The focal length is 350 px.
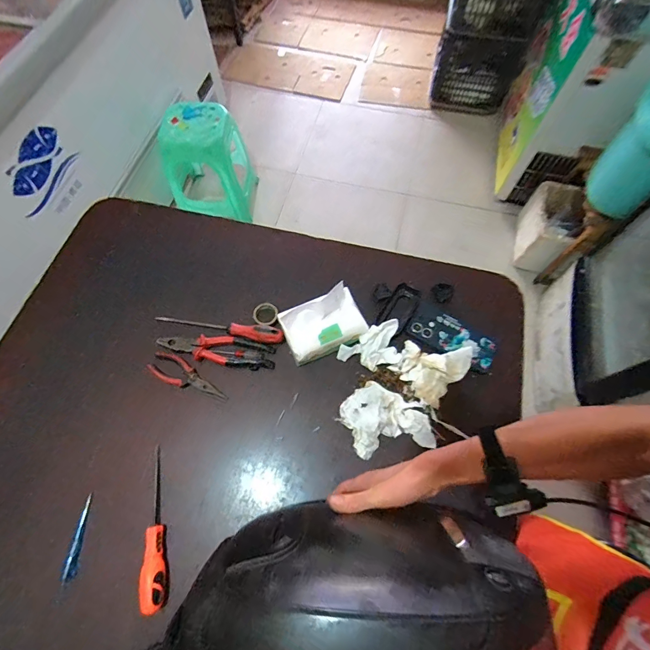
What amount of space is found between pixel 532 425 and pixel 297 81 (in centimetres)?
233.0

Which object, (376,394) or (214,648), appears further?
(376,394)

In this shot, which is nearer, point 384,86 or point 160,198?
point 160,198

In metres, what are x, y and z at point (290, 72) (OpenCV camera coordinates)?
(-0.207, -1.501, 2.105)

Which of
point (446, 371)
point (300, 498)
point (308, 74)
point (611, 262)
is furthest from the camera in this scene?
point (308, 74)

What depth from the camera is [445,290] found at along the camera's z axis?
69.7 cm

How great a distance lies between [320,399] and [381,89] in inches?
83.66

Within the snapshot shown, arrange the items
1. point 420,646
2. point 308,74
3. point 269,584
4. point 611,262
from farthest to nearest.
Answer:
point 308,74 > point 611,262 > point 269,584 > point 420,646

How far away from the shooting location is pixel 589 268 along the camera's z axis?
4.188 feet

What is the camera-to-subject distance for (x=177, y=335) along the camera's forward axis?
0.656 m

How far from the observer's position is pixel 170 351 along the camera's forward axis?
0.643m

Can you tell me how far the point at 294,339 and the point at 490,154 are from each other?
203.0cm

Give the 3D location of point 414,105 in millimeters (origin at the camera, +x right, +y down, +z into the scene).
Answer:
(516, -1265, 2039)

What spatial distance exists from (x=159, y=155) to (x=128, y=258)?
0.892 meters

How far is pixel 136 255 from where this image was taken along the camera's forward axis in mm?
774

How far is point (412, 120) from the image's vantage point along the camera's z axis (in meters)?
2.031

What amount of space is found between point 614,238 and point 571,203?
15.12 inches

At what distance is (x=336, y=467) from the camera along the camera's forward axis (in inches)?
23.12

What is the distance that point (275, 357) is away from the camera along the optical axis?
2.130ft

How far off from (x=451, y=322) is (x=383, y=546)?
417 mm

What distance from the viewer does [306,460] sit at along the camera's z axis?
592 millimetres

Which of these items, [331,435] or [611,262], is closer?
[331,435]

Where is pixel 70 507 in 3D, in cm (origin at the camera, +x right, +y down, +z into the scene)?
(-40.7, 29.2, 56.8)
